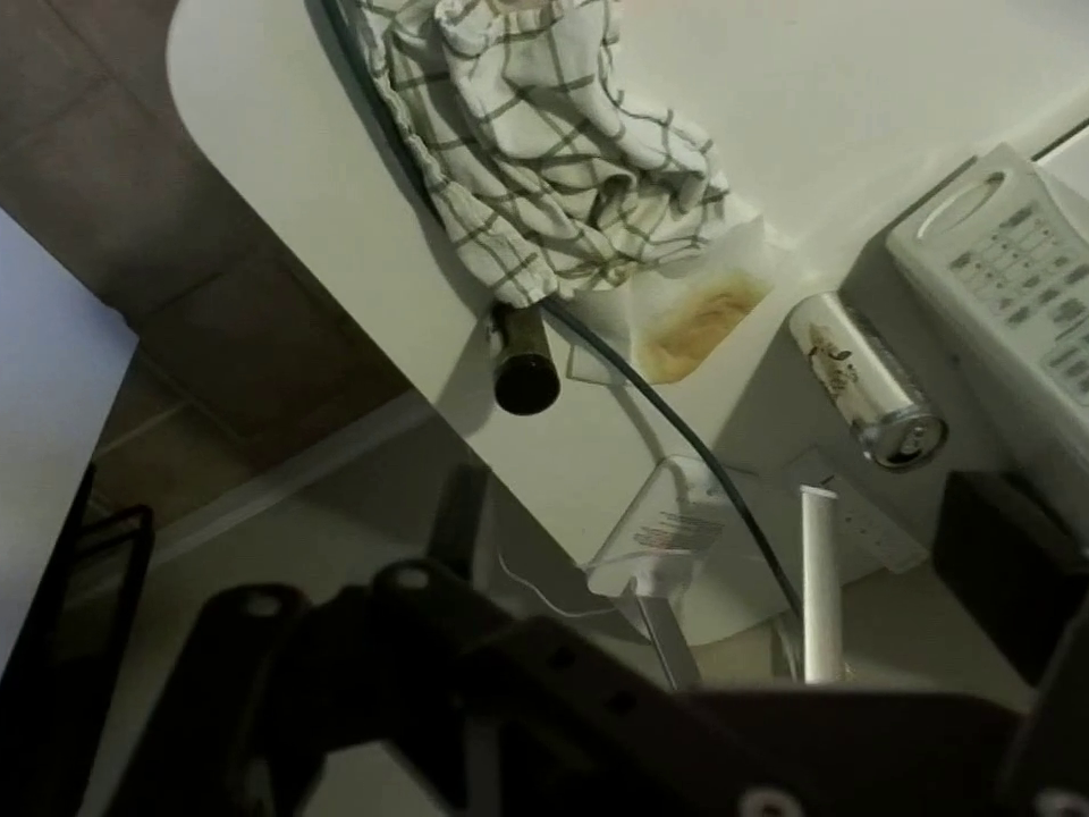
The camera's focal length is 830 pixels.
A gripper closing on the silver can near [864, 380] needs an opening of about 5 cm.
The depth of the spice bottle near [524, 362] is 55 cm.
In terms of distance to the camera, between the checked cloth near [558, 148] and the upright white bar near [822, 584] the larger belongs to the upright white bar.
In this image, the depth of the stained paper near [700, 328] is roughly 65 cm.
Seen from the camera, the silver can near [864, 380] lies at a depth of 58 cm.
